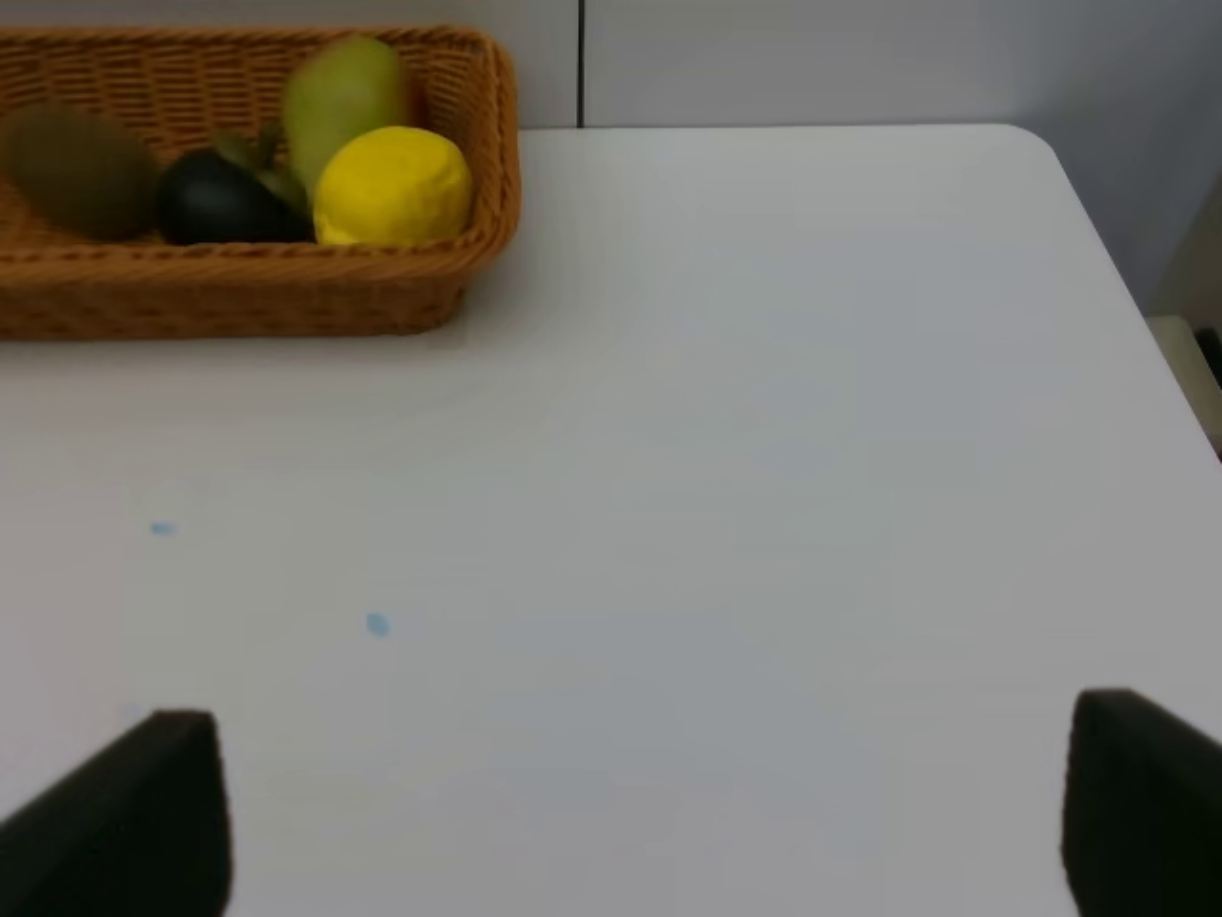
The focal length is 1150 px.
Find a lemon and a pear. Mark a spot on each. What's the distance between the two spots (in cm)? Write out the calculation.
Lemon: at (396, 186), depth ≈ 50.7 cm
Pear: at (350, 90), depth ≈ 54.6 cm
Gap across the image ≈ 6.1 cm
Depth gap = 54.6 − 50.7 = 3.9 cm
Straight-line distance = √(gap across the image² + depth gap²) = √(6.1² + 3.9²) = 7.2 cm
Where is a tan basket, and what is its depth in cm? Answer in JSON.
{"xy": [176, 85], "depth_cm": 60.9}
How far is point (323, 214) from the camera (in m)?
0.512
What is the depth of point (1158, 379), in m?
0.541
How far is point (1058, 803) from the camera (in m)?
0.393
